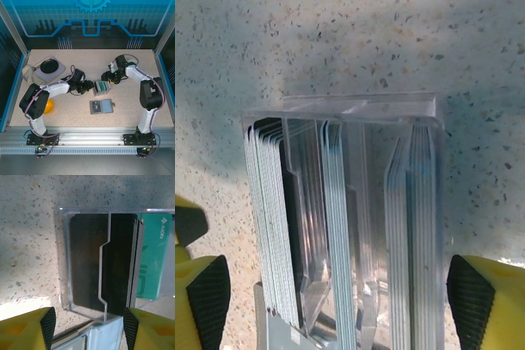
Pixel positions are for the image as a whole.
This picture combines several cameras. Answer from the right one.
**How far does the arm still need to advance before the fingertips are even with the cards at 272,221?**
4.3 cm

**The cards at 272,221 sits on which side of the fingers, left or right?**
Left

